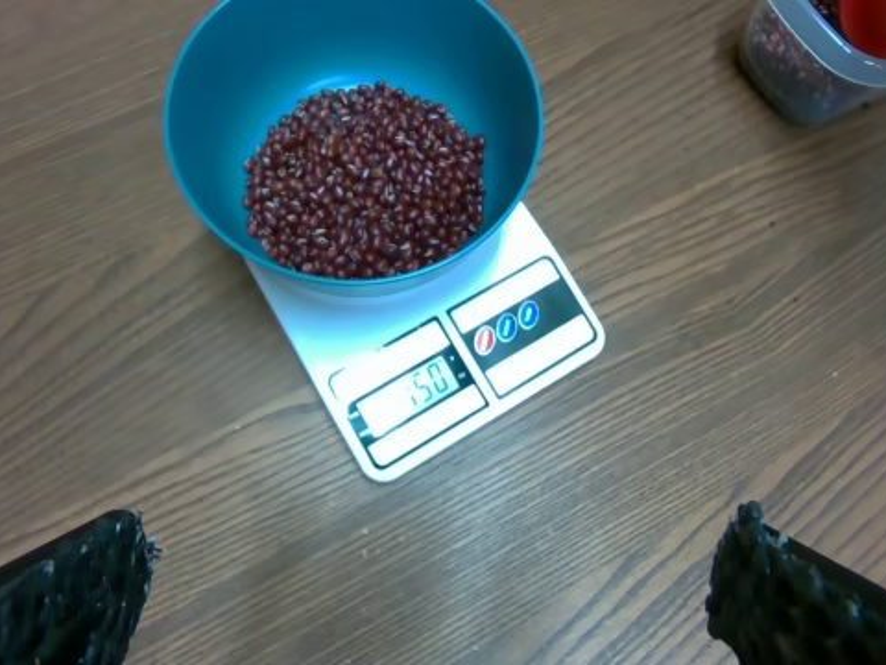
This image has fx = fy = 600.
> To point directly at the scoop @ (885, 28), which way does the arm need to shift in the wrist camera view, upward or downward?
Up, as the camera sees it.
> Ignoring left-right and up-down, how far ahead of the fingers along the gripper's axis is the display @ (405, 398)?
The display @ (405, 398): 198 millimetres.
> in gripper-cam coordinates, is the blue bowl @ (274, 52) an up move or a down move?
Up, in its own frame.
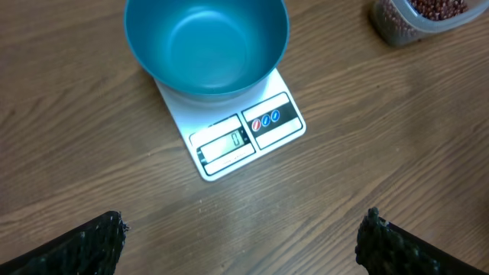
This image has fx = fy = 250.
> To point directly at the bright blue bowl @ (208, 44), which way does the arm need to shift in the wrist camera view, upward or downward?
Up, as the camera sees it.
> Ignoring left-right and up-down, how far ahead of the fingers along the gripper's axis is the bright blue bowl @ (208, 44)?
The bright blue bowl @ (208, 44): 260 millimetres.
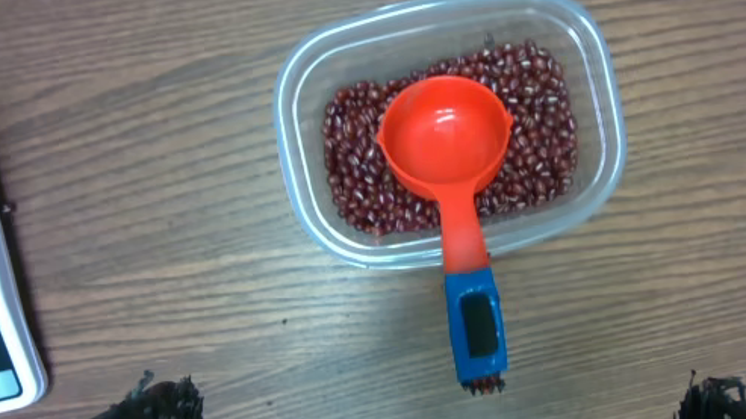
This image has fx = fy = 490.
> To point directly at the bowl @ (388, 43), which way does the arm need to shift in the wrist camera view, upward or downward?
Up, as the camera sees it.
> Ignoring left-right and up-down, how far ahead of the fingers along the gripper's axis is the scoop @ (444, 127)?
The scoop @ (444, 127): 194 millimetres.
